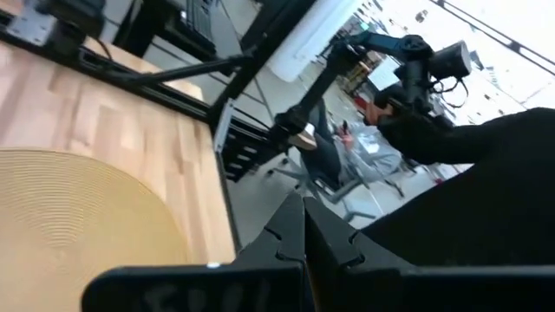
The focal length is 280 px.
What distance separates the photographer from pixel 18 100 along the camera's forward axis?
463mm

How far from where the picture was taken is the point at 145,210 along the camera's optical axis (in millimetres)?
489

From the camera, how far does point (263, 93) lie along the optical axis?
3.541 metres

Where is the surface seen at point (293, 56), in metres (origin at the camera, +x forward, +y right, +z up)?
(4.341, 0.209, 1.577)

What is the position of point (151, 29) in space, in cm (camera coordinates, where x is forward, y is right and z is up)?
(92.1, -42.5, 42.9)

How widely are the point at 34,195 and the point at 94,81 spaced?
0.320 m

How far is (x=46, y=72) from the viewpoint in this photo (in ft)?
1.767

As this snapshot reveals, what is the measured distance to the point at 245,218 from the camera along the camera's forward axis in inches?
77.17

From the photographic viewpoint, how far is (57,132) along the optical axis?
1.556 feet

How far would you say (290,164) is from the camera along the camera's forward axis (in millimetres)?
2692

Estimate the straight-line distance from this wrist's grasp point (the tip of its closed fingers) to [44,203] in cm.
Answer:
44.3

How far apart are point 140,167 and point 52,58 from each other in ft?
0.962

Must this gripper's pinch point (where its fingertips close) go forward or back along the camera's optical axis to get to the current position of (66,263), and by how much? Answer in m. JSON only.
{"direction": "forward", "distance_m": 0.250}

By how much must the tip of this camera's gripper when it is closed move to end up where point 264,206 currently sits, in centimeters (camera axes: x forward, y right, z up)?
(208.3, -12.7, -35.5)

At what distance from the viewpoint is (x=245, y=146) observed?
0.903 m

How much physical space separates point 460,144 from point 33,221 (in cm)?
78.4

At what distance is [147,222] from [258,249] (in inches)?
18.74

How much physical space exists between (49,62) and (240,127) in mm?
486

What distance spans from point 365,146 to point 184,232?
203.8 cm

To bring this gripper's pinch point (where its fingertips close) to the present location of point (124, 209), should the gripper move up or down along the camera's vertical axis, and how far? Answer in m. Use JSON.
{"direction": "down", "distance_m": 0.065}

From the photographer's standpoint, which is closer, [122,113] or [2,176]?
[2,176]

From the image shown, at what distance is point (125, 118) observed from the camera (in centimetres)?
60.2

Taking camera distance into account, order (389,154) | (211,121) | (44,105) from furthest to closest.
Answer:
1. (389,154)
2. (211,121)
3. (44,105)

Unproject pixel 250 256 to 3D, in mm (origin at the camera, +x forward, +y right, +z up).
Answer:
(62, -7, -22)

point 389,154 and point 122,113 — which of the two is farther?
point 389,154

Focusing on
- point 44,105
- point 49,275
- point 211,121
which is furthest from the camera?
point 211,121

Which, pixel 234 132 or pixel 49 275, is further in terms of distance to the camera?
pixel 234 132
